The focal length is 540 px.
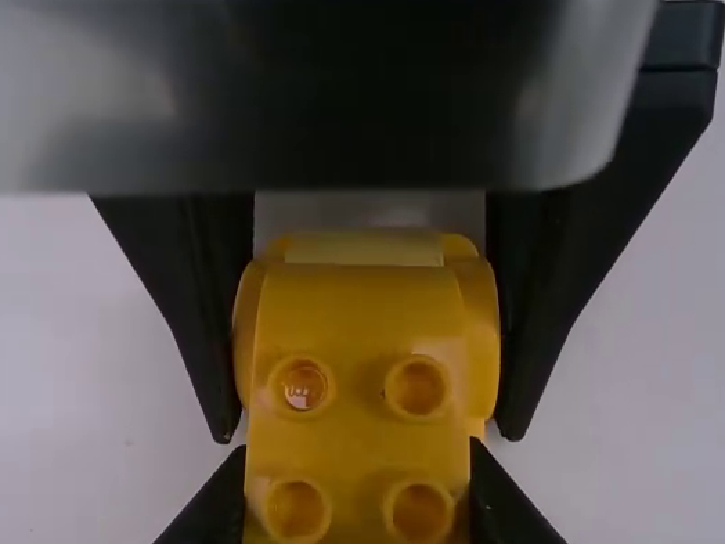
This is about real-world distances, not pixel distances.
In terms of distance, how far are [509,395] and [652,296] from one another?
5.4 cm

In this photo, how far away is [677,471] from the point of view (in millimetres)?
123

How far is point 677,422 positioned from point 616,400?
1.4cm

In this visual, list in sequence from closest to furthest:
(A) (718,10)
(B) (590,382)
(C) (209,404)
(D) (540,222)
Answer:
(A) (718,10), (D) (540,222), (C) (209,404), (B) (590,382)

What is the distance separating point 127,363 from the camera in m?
0.135

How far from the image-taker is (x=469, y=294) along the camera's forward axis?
0.304 feet

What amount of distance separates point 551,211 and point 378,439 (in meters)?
0.043

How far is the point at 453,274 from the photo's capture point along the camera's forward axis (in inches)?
3.39

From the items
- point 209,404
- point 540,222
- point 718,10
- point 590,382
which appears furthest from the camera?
point 590,382

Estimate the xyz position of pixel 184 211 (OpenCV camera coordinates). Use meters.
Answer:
(-0.027, -0.009, 0.082)

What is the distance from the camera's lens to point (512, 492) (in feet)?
0.239

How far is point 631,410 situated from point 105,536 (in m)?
0.127

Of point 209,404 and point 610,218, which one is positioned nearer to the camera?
point 610,218

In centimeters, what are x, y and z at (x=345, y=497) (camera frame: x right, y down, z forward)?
(-0.2, 3.0, 7.1)

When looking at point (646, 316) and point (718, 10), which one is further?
point (646, 316)

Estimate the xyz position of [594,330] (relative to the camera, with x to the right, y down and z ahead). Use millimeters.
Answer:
(57, 14, 133)

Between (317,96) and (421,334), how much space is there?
48 millimetres

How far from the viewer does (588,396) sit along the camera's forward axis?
5.05 inches

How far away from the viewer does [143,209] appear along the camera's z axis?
8.0cm

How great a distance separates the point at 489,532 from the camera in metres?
0.065

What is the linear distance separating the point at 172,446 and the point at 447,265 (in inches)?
3.21

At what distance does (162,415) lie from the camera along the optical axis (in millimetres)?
131

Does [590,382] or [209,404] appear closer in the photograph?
[209,404]
